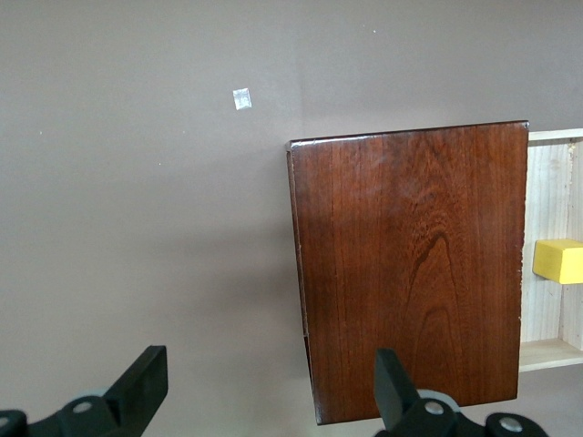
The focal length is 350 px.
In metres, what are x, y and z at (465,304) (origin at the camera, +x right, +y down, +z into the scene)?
(0.199, 0.096, 0.409)

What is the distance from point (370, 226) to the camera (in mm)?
381

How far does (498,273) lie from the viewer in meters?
0.404

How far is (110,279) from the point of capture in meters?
0.589

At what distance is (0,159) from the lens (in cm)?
54.0

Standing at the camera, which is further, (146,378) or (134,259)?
(134,259)

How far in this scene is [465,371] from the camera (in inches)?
16.83

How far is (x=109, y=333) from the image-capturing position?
608 millimetres

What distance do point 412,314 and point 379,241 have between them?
0.098m

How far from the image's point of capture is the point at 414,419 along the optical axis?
9.9 centimetres

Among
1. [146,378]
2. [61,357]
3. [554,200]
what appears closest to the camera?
[146,378]

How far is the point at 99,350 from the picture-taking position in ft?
2.009

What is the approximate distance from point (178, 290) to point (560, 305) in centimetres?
60.1

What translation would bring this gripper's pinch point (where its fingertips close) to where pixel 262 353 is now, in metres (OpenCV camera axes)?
(-0.046, 0.175, 0.470)

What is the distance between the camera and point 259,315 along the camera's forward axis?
2.030 ft

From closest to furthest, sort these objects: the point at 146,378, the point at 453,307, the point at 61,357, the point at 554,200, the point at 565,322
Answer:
the point at 146,378
the point at 453,307
the point at 554,200
the point at 565,322
the point at 61,357

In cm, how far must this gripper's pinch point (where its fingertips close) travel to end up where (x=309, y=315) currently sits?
23.8

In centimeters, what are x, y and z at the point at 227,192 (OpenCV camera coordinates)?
(-10.8, -4.8, 57.2)

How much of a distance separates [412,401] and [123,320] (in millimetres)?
605

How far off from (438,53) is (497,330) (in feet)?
1.364

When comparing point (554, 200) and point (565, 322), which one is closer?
point (554, 200)

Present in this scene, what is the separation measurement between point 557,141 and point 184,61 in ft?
1.771

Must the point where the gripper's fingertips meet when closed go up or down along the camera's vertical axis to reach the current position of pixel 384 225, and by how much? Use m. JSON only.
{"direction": "up", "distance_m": 0.059}

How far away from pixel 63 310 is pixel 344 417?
49.2cm

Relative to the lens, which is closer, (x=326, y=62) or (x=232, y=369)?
(x=326, y=62)

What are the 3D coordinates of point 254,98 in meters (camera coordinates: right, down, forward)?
(-0.061, -0.191, 0.545)

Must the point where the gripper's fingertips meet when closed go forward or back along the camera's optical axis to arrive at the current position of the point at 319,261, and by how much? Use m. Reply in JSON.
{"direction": "forward", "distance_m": 0.221}
